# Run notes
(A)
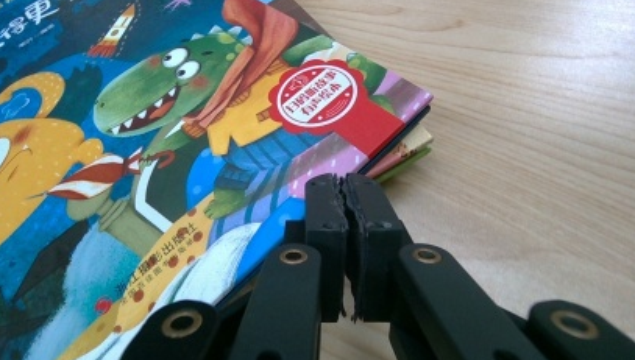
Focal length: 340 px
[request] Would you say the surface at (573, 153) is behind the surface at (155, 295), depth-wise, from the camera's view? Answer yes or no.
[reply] Yes.
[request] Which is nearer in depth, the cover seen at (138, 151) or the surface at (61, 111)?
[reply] The cover seen at (138, 151) is nearer the lens.
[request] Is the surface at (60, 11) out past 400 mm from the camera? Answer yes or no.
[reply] No.
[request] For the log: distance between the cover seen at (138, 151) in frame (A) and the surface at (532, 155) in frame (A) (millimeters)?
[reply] It's about 148 mm.
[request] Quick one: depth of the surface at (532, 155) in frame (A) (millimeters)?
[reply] Looks like 131 mm.
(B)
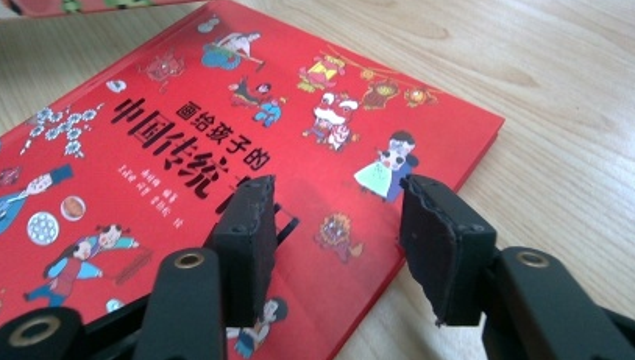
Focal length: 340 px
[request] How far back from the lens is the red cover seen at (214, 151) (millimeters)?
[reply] I'd say 136 mm.
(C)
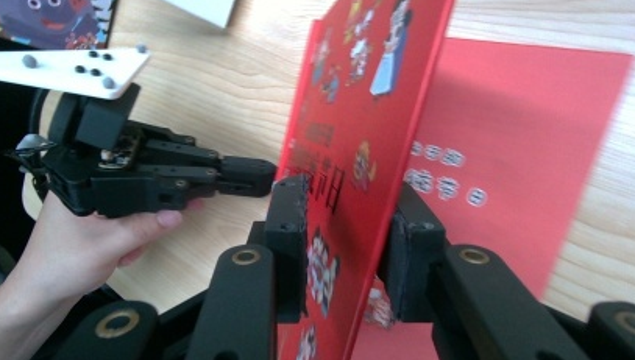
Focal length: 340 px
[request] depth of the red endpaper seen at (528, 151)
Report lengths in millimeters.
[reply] It's roughly 186 mm from the lens.
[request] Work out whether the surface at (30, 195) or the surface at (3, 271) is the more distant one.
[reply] The farther one is the surface at (30, 195).
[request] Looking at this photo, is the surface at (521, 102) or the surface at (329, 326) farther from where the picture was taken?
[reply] That would be the surface at (521, 102).
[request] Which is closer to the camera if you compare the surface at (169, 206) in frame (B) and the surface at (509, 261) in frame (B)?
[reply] I'd say the surface at (509, 261) in frame (B).
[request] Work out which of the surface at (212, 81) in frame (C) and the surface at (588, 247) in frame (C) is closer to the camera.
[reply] The surface at (588, 247) in frame (C) sits closer.
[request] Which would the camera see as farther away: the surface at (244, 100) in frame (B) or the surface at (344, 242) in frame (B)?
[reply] It would be the surface at (244, 100) in frame (B).
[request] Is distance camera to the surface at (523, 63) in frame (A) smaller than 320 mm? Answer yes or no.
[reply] Yes.
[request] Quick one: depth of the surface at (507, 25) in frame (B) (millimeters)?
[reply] 180 mm, roughly.
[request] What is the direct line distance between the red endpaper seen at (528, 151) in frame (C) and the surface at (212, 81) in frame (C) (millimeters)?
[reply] roughly 240 mm
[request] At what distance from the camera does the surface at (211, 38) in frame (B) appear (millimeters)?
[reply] About 180 mm.
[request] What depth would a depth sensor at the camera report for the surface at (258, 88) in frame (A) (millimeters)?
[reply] I'd say 128 mm.
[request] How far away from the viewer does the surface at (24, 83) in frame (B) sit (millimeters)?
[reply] It's roughly 193 mm from the lens.
